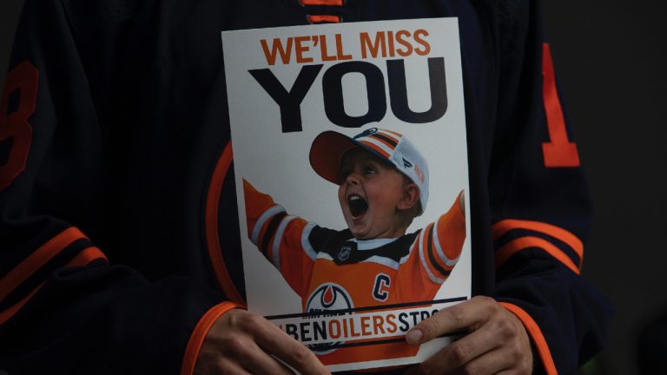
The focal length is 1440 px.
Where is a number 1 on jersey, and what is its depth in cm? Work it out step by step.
Location: (555, 120)
Endpoints: (544, 43), (562, 166)
Size in pixels = √((562 − 544)² + (166 − 43)²) = 124 px
Real size ≈ 10.5 cm
Depth = focal length × real size / size in pixels = 1440 × 10.5 / 124 = 121.9 cm
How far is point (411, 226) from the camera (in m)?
1.047
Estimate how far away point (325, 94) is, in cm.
104.5
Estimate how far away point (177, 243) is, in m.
1.067
